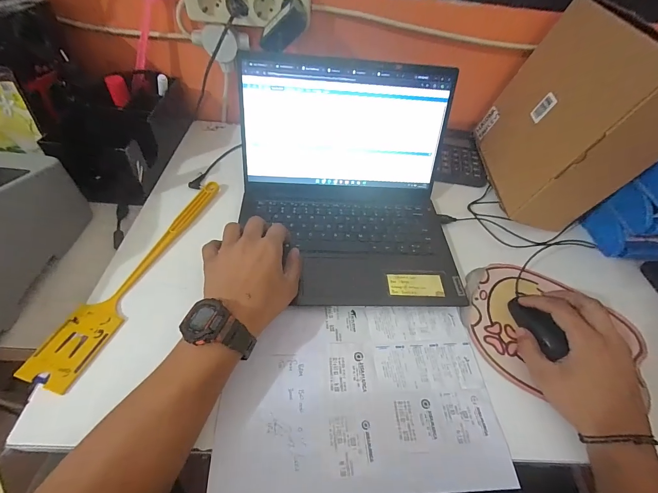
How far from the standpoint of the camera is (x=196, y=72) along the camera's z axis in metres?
0.62

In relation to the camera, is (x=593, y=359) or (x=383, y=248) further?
(x=383, y=248)

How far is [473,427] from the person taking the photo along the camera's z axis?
32.9 centimetres

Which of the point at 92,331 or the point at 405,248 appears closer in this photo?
the point at 92,331

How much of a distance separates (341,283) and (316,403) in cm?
15.0

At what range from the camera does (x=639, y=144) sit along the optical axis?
0.39 meters

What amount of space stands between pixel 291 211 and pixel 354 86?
20.8cm

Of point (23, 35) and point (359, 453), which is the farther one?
point (23, 35)

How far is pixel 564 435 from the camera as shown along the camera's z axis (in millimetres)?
354

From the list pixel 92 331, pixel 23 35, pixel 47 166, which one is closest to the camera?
pixel 92 331

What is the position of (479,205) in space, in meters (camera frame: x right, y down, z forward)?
(0.269, -0.073, 0.554)

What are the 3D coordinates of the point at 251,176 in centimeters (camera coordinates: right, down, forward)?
(-12.8, -11.5, 51.2)

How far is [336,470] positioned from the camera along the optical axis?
0.987ft

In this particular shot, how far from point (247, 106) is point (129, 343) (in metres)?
0.36

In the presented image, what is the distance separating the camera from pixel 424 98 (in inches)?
18.72

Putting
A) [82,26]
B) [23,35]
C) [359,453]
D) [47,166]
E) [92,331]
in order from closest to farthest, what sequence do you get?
1. [359,453]
2. [92,331]
3. [47,166]
4. [23,35]
5. [82,26]

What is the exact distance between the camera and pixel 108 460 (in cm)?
24.6

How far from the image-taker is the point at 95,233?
474mm

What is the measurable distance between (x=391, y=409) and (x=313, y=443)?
0.295 ft

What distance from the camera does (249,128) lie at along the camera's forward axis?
47.8cm

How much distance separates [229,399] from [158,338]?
13.3cm

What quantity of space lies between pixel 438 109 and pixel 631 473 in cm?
47.8

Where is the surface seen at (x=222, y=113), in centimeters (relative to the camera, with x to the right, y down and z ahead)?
(-22.4, -28.0, 65.2)
